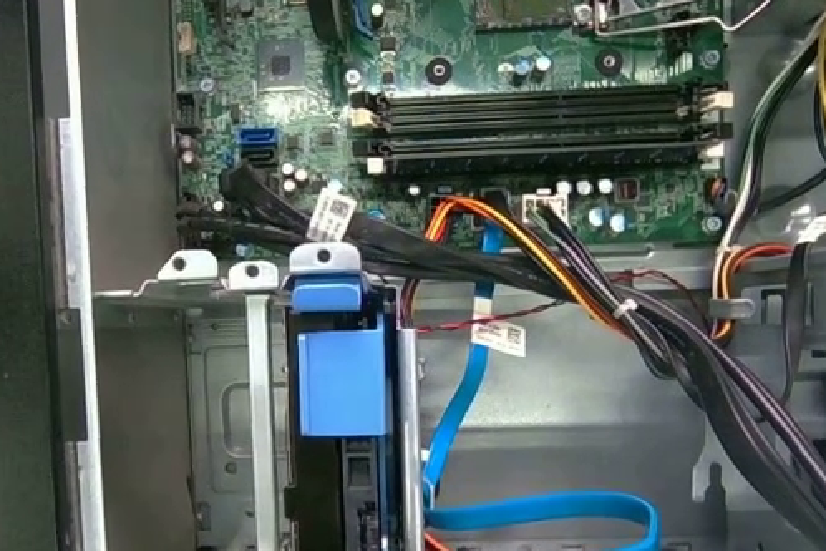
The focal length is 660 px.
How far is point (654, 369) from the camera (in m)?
0.248
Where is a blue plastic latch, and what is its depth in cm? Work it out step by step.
Position in the image: (340, 362)
Edge pixels: (341, 330), (344, 436)
Apparent span = √((344 - 341)² + (436 - 330)²) = 106 px
Actual span ≈ 2.7 cm
Distance = focal length · actual span / apparent span = 660 · 2.7 / 106 = 16.8 cm
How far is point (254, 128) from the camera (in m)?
0.296
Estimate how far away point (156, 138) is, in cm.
27.2
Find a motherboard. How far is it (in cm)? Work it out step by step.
Position in the image: (403, 78)
Edge pixels: (176, 95), (728, 95)
Apparent span = 728 - 176 = 552 px
Actual span ≈ 23.8 cm
Distance = focal length · actual span / apparent span = 660 · 23.8 / 552 = 28.5 cm
